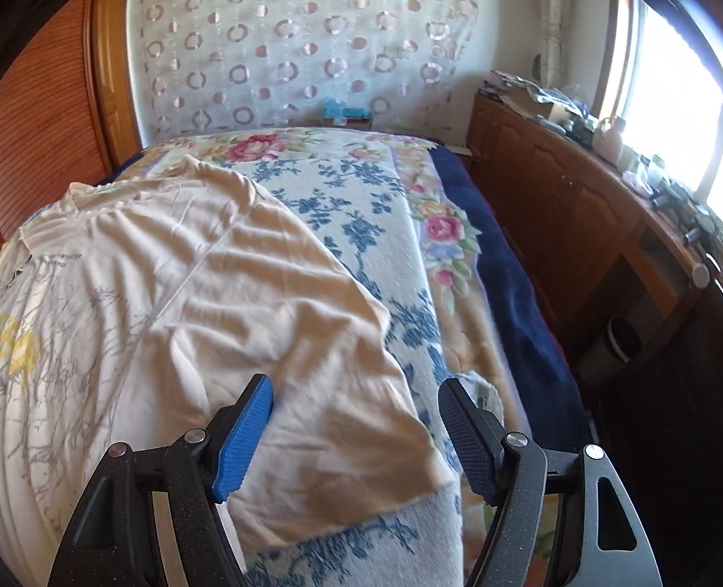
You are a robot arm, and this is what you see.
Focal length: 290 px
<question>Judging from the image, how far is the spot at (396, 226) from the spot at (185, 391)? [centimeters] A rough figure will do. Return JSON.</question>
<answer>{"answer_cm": 18}</answer>
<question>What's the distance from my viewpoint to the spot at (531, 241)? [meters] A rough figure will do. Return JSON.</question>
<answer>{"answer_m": 1.19}</answer>
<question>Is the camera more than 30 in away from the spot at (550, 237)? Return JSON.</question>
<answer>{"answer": true}</answer>
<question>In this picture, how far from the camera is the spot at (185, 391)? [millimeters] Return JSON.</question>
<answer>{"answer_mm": 106}</answer>
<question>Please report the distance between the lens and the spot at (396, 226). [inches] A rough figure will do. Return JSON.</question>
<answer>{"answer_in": 9}</answer>
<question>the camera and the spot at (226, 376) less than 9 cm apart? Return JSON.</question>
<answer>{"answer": false}</answer>
